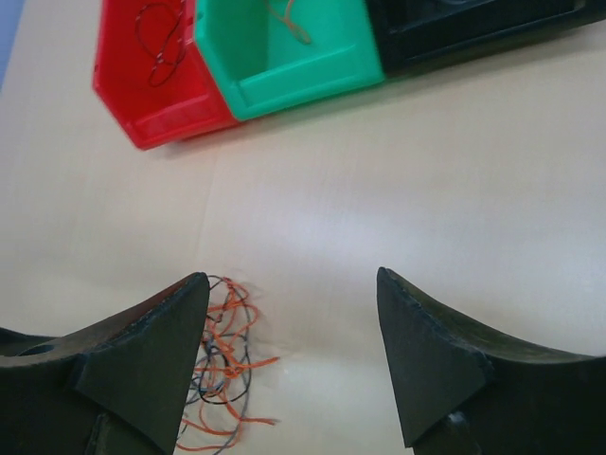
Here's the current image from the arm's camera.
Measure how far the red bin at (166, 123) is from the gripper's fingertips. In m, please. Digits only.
0.240
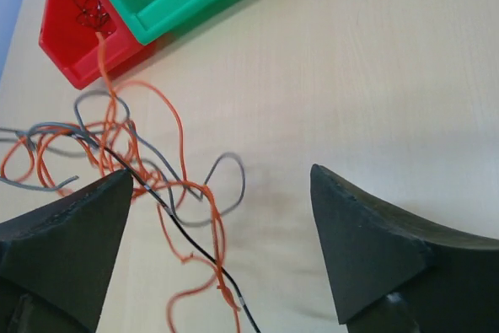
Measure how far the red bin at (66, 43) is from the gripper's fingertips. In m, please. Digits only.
0.344
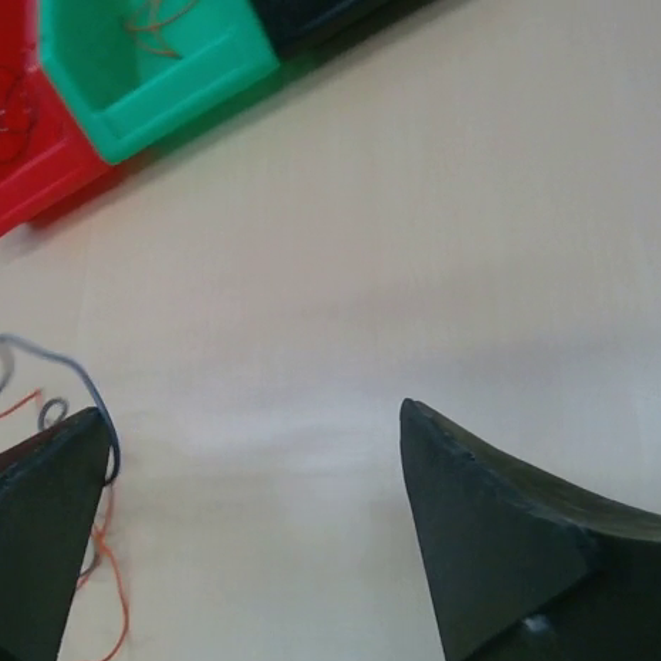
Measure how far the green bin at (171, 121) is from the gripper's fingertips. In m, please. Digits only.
0.233
